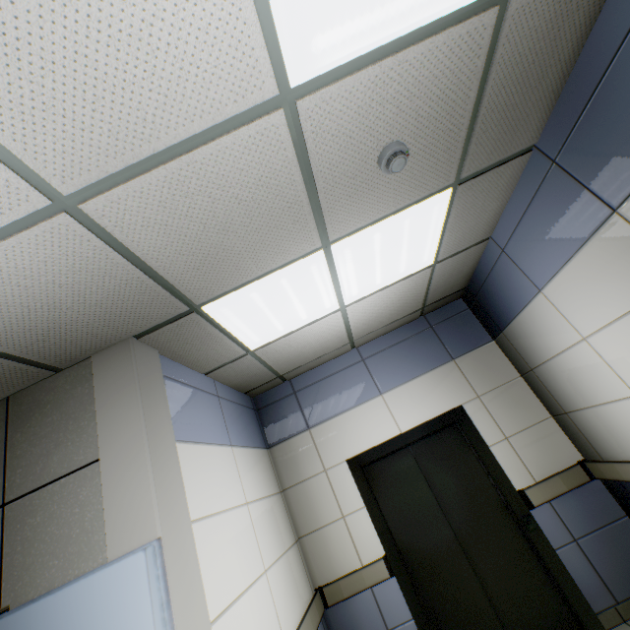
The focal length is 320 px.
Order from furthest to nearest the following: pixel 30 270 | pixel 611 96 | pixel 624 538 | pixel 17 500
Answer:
pixel 624 538, pixel 17 500, pixel 611 96, pixel 30 270

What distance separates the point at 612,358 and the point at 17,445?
165 inches

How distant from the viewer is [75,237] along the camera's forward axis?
141 cm

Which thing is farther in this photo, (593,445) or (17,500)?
(593,445)

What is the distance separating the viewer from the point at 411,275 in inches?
122

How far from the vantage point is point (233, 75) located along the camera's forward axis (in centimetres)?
114

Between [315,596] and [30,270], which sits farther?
[315,596]

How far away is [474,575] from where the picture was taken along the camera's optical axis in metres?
3.15

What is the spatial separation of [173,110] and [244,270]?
998mm

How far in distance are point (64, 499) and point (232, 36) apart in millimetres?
2422

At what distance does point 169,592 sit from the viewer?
1417 mm

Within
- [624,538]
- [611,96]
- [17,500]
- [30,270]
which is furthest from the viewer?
[624,538]

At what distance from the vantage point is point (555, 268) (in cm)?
249

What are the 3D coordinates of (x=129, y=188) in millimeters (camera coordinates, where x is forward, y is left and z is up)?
(1329, 783, 534)

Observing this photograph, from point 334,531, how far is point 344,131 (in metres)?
3.77

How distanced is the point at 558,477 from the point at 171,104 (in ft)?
14.4

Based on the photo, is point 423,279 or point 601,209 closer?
point 601,209

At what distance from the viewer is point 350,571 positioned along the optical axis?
129 inches

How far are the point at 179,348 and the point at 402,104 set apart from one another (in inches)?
87.0

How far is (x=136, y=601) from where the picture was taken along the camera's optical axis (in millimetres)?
1363

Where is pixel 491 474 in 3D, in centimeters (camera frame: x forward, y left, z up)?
(334, -188, -170)

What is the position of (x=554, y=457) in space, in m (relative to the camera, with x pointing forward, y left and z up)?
(3.33, -2.53, -1.50)

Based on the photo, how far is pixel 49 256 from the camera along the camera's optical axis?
4.71 ft
